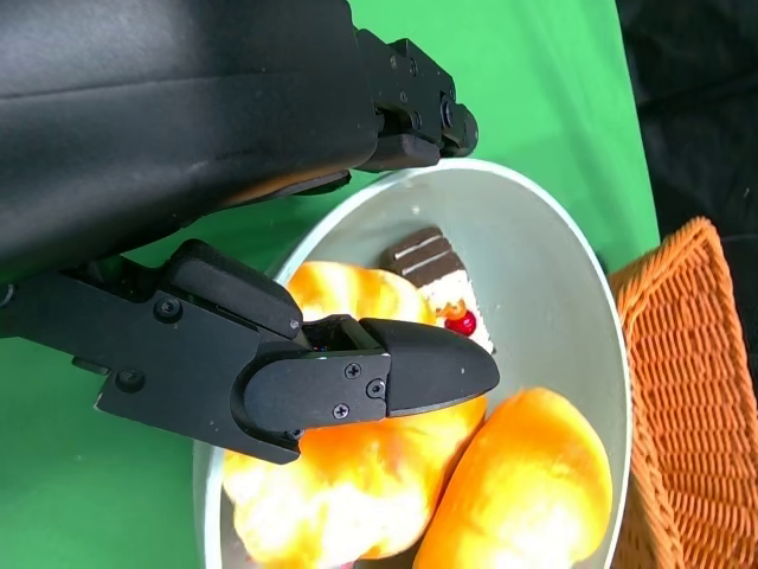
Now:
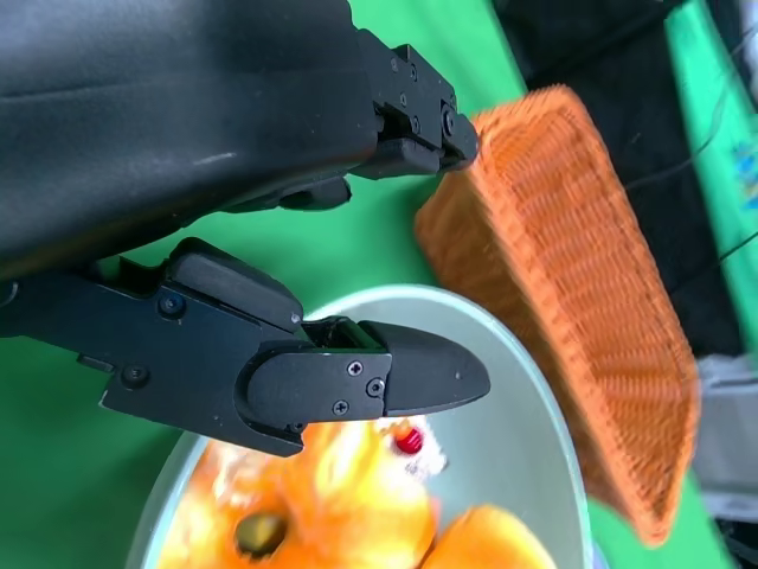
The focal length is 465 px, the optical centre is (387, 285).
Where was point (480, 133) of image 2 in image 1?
[626, 316]
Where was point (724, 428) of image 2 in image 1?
out of view
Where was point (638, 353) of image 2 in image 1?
[718, 480]
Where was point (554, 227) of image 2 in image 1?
[658, 343]
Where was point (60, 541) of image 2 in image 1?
out of view
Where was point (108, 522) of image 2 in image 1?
out of view
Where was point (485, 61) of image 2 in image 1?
[614, 137]
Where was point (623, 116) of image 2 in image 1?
[738, 166]
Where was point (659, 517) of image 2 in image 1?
out of view
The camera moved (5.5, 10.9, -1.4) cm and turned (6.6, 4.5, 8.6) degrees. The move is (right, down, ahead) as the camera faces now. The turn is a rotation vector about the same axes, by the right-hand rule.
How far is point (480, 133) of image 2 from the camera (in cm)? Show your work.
Match in image 1: (626, 316)
Lens distortion: small
Corrected for the turn = (626, 316) rotated by (-6.6, -4.5, -8.6) degrees = (589, 335)
Parallax in y = 335 − 133 = 202 px
Pixels from centre = 335 − 285 = 50 px
Depth = (focal length × move down − pixels from centre × move ahead) ÷ parallax = (465 × 10.9 − 50 × (-1.4)) ÷ 202 = (5068.5 − (-70)) ÷ 202 = 5138.5 ÷ 202 = 25.4 cm
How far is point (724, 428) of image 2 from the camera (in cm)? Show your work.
Match in image 1: out of view, so can't triangulate
Depth ≈ 99.0 cm
